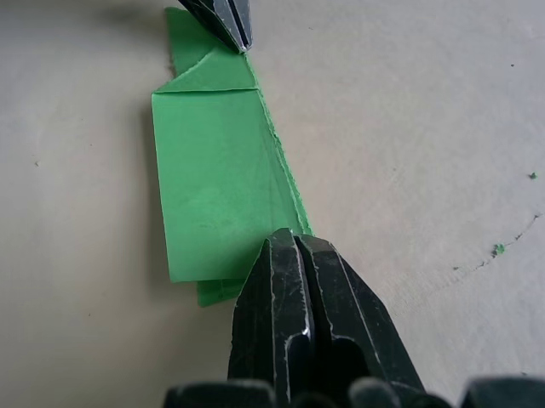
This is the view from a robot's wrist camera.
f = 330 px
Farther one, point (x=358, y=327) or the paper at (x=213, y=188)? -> paper at (x=213, y=188)
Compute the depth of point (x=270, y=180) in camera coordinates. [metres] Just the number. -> 0.118
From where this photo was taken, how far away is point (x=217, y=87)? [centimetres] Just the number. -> 13.5
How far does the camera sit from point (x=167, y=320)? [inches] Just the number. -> 3.8
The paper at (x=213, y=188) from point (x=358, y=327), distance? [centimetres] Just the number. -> 7.2
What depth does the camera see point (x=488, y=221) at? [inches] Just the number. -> 4.1
